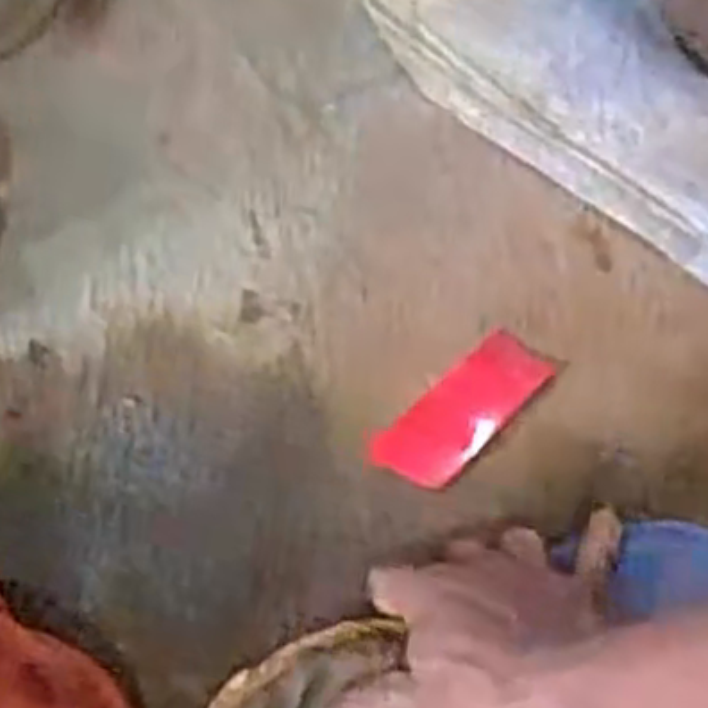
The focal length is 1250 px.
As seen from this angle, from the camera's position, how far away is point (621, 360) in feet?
2.335

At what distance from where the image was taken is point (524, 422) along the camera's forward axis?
0.688 m

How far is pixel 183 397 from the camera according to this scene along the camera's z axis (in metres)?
0.706

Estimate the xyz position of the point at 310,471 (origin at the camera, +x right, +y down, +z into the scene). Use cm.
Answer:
(-2.4, 6.4, 68.1)

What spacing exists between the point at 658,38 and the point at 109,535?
1.521 feet

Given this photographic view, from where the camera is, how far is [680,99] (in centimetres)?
78.3

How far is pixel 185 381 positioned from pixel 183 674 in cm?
17.3

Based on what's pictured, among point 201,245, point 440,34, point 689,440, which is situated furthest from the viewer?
point 440,34

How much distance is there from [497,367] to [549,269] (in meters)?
0.086

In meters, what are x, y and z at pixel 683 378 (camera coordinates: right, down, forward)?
(0.183, 0.013, 0.702)

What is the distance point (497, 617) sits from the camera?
0.508 m

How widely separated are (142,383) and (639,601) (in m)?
0.312

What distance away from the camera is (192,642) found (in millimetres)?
626

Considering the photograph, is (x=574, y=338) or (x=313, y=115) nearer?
(x=574, y=338)

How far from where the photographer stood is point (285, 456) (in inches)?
27.01

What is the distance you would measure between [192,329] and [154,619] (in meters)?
0.178

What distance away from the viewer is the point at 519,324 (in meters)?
0.727

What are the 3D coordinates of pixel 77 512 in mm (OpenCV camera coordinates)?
(-150, 86, 671)

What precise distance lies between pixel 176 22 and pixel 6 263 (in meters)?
0.204

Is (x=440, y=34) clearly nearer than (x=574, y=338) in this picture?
No

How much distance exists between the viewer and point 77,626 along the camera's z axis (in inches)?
24.93

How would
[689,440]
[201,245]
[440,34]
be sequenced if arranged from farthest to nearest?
[440,34] > [201,245] > [689,440]
